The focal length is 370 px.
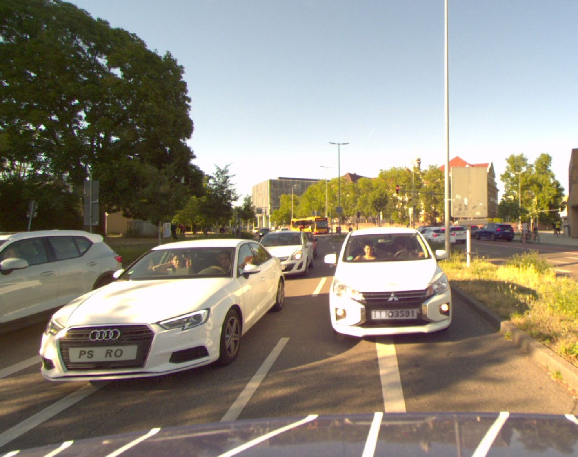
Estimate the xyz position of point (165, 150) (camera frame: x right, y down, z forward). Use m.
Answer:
(-9.23, -6.23, 33.34)

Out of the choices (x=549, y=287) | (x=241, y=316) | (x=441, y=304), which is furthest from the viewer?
(x=549, y=287)

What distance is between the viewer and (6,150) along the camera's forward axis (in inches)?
542

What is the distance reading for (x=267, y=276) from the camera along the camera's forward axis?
6356mm

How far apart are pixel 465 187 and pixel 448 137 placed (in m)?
3.20

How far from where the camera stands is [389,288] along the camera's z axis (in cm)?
456

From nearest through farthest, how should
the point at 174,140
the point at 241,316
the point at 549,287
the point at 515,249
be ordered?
the point at 241,316
the point at 549,287
the point at 515,249
the point at 174,140

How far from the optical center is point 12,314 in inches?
243

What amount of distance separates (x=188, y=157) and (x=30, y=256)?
29821 mm

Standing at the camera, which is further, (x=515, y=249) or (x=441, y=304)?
(x=515, y=249)

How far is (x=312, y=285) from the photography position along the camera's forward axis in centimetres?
1059

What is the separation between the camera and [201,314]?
169 inches

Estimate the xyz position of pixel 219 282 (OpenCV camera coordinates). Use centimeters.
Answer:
(-86, 75, 552)

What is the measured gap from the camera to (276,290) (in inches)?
265

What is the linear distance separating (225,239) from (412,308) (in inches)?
1269

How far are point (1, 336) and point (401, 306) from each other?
207 inches

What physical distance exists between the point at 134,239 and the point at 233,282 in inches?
1645

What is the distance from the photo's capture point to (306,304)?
8.09m

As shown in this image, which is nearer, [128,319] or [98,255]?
[128,319]

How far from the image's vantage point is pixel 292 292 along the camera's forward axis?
991cm

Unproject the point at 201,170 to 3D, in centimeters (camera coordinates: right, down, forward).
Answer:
(-782, -565, 3935)

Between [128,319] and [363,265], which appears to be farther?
[363,265]

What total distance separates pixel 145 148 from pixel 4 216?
48.9 ft
